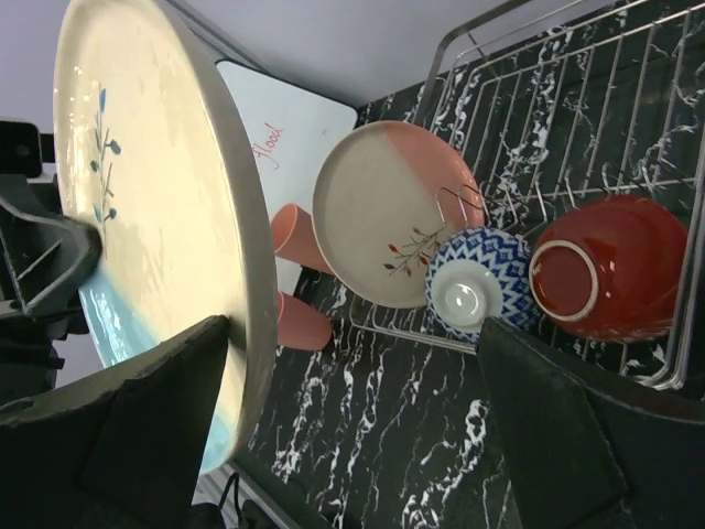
Would swinging the camera left bring the blue-white patterned bowl seen at (478, 270) closer to the middle of the image?
[1] yes
[2] no
=> 2
If this photo were printed and then turned round through a half circle, which side would the red bowl seen at (606, 265) be on, left or right?
[1] right
[2] left
=> 2
Drag the blue-white patterned bowl seen at (478, 270) horizontally toward the nearest side edge of the frame. Which of its sides is at the front, right or left?
[1] right
[2] left
=> 1
